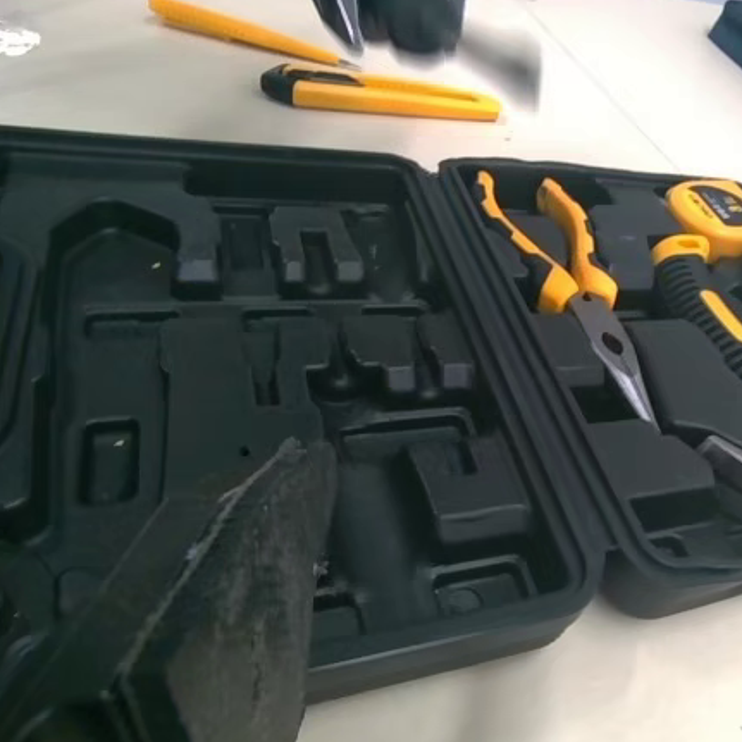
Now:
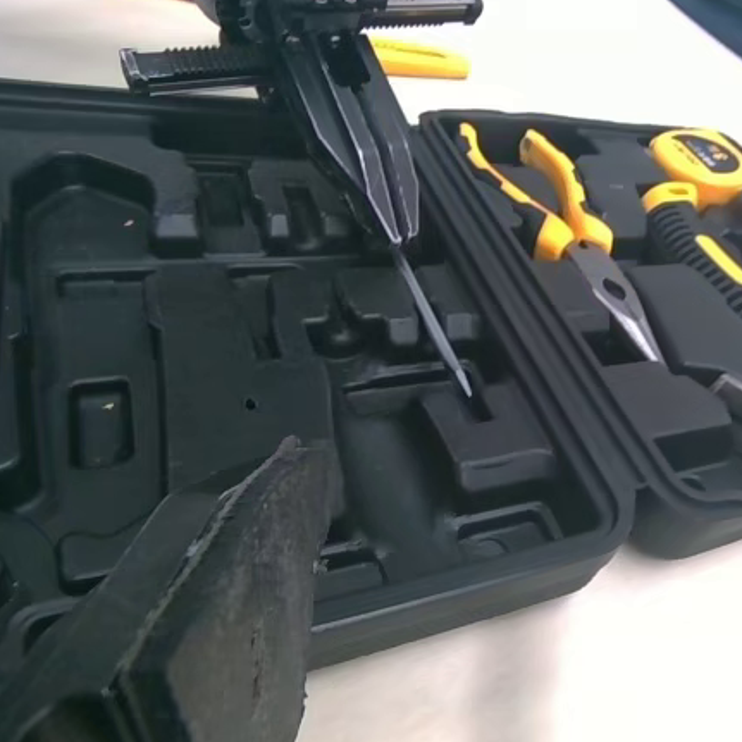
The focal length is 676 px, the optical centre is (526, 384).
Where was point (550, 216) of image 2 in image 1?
[556, 267]
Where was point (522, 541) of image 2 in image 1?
[497, 594]
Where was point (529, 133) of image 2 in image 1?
[546, 182]
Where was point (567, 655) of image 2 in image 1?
[529, 709]
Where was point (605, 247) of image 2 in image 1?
[608, 299]
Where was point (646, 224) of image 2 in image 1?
[653, 277]
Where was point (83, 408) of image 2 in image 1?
[96, 446]
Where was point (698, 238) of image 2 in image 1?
[703, 293]
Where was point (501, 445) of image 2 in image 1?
[482, 499]
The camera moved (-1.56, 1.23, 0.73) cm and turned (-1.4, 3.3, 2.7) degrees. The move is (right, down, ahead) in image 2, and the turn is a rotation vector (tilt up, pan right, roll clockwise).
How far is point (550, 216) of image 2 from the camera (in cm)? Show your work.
Same point in image 1: (556, 267)
Lens distortion: small
Corrected for the turn = (556, 267) rotated by (1.4, -3.3, -2.7) degrees = (511, 250)
Disparity in x = 511 - 550 = -39 px
Pixels from centre = 511 - 526 = -15 px
Depth = (focal length * move right - pixels from centre * move ahead) / disparity = (676 * (-1.56) - (-15) * 0.73) / (-39) = (-1054.56 - (-10.95)) / (-39) = -1043.61 / (-39) = 26.8 cm
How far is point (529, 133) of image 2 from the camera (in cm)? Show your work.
Same point in image 1: (546, 182)
Lens distortion: small
Corrected for the turn = (546, 182) rotated by (1.4, -3.3, -2.7) degrees = (497, 164)
Disparity in x = 497 - 529 = -32 px
Pixels from centre = 497 - 526 = -29 px
Depth = (focal length * move right - pixels from centre * move ahead) / disparity = (676 * (-1.56) - (-29) * 0.73) / (-32) = (-1054.56 - (-21.17)) / (-32) = -1033.39 / (-32) = 32.3 cm
